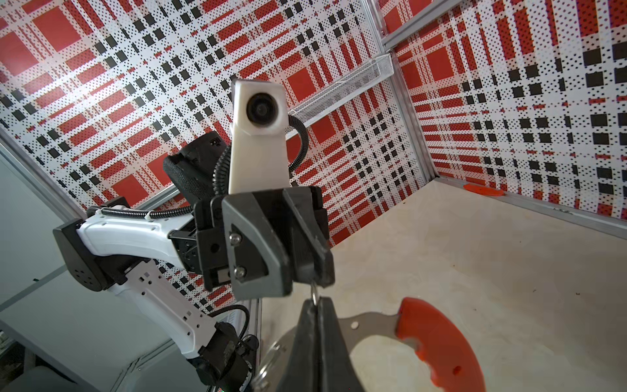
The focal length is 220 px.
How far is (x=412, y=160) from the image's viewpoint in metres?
0.833

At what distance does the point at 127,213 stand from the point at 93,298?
68.1 centimetres

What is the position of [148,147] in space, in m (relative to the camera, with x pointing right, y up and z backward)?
(-0.494, 0.120, -0.643)

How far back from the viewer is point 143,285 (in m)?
0.384

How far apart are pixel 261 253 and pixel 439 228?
1.943ft

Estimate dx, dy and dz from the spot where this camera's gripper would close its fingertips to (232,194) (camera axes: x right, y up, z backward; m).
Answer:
(-0.057, 0.048, -0.057)

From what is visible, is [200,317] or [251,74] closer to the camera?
[200,317]

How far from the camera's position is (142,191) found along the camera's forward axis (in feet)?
2.183

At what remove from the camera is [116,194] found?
0.653 meters

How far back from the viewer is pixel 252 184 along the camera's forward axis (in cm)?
16.2

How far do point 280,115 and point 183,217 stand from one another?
236 mm

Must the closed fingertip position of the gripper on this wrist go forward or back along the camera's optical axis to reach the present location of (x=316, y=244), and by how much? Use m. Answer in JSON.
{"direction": "forward", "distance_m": 0.021}

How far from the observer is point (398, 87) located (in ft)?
2.397

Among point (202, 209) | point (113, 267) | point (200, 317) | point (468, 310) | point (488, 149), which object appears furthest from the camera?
point (488, 149)

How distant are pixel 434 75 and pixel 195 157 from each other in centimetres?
65.3

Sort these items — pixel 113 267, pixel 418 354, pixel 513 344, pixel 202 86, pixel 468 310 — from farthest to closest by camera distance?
pixel 202 86, pixel 468 310, pixel 113 267, pixel 513 344, pixel 418 354

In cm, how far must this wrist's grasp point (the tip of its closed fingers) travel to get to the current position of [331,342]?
2.7

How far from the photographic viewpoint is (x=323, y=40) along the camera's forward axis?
67.5 centimetres

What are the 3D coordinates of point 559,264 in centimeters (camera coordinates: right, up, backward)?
(42.0, -11.8, -37.9)

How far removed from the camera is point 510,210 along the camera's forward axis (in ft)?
1.698

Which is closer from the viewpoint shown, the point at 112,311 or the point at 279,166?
the point at 279,166

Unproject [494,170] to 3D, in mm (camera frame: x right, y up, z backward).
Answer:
(493, 55, -609)

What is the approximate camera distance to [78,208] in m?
0.639

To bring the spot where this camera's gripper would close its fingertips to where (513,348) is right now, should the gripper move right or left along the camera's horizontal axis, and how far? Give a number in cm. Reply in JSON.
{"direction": "right", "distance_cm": 29.1}

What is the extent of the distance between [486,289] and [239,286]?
461mm

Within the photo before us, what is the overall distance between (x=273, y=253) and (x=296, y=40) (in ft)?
2.348
